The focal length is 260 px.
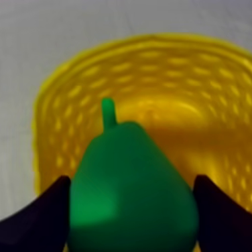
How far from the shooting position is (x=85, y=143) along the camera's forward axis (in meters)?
0.25

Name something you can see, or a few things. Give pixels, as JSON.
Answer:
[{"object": "pear", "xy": [131, 194]}]

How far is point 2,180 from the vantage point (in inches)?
10.62

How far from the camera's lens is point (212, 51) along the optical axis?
0.659 feet

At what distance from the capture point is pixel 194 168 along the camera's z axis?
264 millimetres

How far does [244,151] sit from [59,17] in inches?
11.11

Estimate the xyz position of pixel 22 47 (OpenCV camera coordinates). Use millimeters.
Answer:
(-138, -103, 315)

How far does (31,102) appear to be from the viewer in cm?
29.3

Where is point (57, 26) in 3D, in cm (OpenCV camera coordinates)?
(-9.2, -13.2, 32.1)

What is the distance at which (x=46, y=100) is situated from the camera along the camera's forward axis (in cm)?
18.9

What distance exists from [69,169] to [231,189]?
158 millimetres

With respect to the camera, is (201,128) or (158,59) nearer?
(158,59)

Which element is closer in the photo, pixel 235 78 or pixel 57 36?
pixel 235 78

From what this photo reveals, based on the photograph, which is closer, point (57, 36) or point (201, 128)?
point (201, 128)

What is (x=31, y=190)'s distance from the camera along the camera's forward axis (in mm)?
266

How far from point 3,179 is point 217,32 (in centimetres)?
32.0

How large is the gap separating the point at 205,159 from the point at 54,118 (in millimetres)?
160

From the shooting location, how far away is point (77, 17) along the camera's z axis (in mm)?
323
